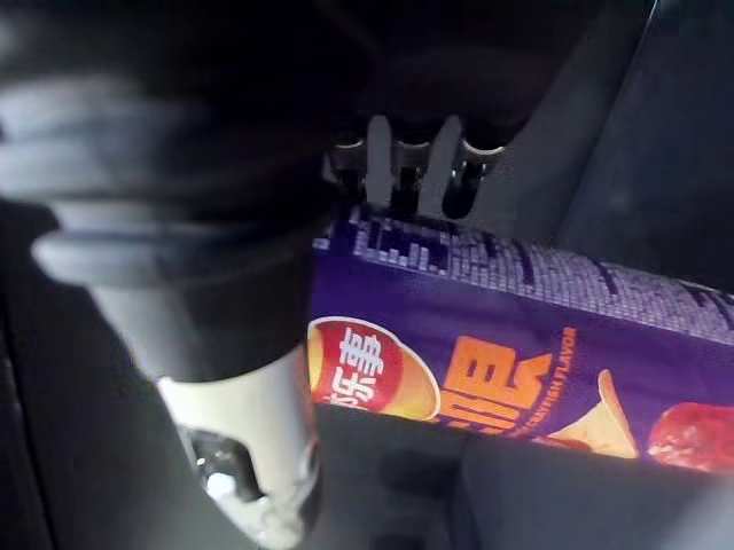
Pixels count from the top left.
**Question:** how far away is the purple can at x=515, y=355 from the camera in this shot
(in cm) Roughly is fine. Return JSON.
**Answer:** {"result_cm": 9}

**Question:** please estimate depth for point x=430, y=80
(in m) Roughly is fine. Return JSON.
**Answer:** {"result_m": 0.07}

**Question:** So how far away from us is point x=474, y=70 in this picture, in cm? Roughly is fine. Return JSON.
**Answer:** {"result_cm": 7}

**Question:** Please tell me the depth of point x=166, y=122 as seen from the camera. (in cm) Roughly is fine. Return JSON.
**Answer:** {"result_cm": 4}

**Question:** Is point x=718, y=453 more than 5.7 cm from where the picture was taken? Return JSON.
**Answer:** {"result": true}

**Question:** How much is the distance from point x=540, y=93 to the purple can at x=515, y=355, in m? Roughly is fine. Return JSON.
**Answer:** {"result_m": 0.06}

